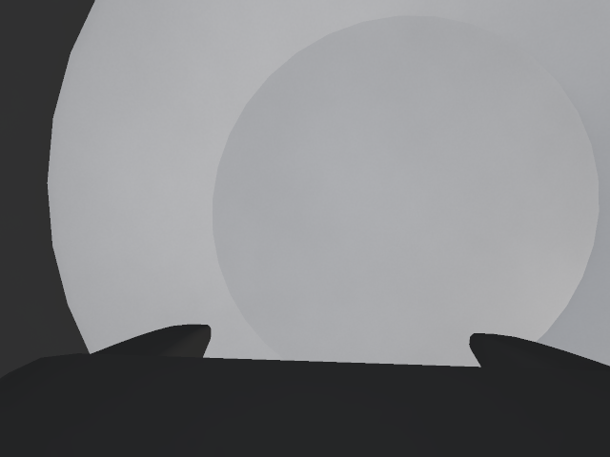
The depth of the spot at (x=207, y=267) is 0.121 meters.
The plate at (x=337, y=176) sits 0.116 meters from the camera.
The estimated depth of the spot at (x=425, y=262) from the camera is 0.120 meters.
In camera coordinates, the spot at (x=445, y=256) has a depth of 0.119 meters.
